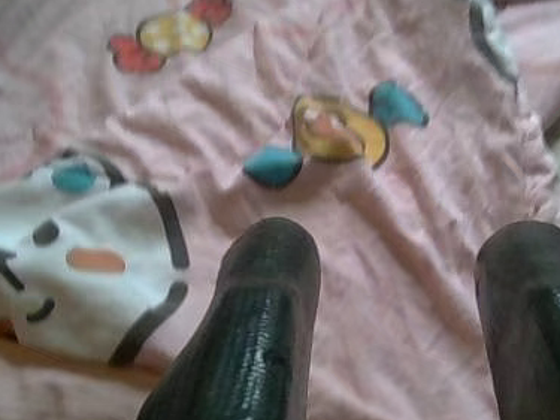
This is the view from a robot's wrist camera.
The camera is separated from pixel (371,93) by 34 centimeters.
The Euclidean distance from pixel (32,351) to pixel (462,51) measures 27 centimeters.
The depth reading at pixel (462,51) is 34 centimeters.
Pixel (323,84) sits 35 centimeters from the camera.
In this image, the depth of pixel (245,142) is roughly 33 centimeters.
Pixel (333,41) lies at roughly 37 centimeters from the camera.
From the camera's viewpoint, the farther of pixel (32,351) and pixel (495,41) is pixel (495,41).
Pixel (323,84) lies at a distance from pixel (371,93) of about 3 centimeters.
